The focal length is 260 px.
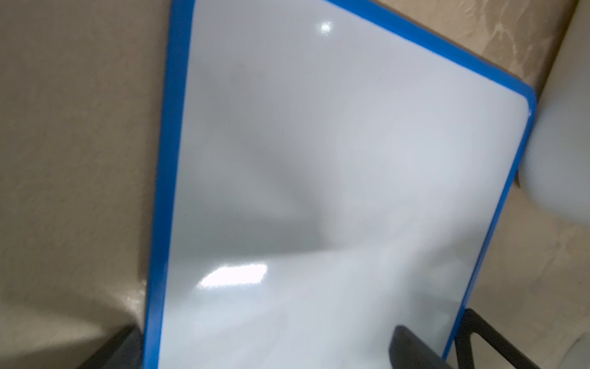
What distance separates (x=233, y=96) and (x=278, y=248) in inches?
2.02

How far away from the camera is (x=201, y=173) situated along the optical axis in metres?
0.075

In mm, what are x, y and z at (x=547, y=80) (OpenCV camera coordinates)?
(135, -52, 160)

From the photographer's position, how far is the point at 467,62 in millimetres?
121

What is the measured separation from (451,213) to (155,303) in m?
0.141

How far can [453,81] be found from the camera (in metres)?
0.120

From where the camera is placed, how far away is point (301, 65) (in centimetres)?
8.3

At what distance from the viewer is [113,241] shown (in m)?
0.066

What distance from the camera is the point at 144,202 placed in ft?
0.222

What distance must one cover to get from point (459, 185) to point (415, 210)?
0.030 metres

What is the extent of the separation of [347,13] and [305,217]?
6.4cm

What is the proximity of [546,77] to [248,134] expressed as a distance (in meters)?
0.173

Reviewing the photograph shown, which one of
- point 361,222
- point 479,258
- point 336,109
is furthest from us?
point 479,258

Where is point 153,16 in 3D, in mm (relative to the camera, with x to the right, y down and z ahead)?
(-33, -36, 59)

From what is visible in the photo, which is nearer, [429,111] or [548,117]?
[429,111]

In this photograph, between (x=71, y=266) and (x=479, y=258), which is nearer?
(x=71, y=266)

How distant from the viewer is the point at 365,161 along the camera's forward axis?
0.106 m

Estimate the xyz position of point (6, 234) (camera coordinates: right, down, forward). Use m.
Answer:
(-0.067, 0.011, 0.054)

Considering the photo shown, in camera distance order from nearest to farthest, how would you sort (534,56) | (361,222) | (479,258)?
(361,222), (534,56), (479,258)

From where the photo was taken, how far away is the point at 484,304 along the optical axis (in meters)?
0.199

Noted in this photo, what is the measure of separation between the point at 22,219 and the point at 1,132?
0.019m

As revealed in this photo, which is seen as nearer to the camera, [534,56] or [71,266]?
[71,266]

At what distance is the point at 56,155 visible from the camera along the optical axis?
56 millimetres
